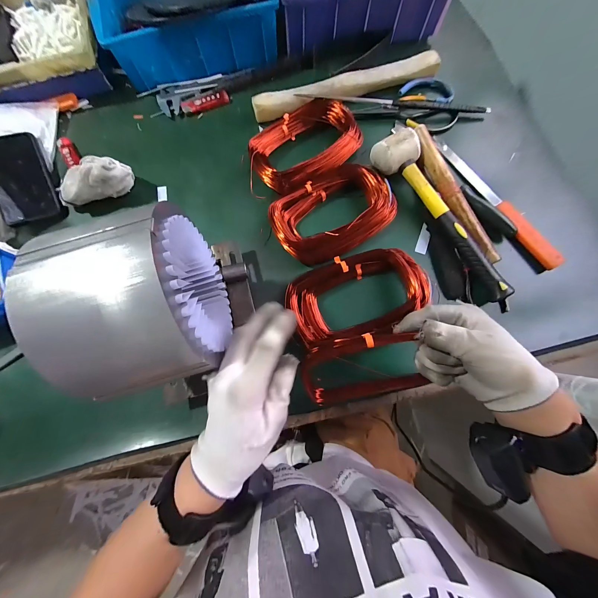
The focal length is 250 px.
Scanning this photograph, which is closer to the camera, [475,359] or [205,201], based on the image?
[475,359]

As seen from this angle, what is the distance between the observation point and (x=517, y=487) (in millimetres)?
224

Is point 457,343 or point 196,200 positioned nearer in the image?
point 457,343

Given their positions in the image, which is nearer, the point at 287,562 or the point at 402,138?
the point at 287,562

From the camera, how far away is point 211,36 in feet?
1.383

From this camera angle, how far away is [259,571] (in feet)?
0.599

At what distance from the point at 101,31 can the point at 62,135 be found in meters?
0.182

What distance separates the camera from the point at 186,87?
1.528 feet

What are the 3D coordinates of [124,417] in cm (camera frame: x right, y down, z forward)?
(-24.1, 16.3, 34.6)

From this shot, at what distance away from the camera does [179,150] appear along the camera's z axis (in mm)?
446

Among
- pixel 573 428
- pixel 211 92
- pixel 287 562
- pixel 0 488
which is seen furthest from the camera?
pixel 211 92

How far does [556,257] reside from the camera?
0.354 meters

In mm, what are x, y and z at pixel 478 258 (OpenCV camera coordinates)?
(247, -56, 345)

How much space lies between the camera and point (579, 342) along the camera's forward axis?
34.2cm

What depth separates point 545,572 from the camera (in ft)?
0.716

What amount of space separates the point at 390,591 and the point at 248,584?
3.80 inches

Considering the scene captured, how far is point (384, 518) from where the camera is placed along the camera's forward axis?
20.4 cm

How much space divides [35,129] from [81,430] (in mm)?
515

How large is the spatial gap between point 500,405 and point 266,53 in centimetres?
64.4

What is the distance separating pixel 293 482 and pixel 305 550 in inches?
2.90

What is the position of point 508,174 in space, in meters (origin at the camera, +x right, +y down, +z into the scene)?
(0.363, -0.215, 0.436)

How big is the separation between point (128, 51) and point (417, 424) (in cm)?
138.1

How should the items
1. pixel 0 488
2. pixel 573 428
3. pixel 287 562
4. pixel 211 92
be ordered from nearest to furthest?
pixel 287 562, pixel 573 428, pixel 0 488, pixel 211 92
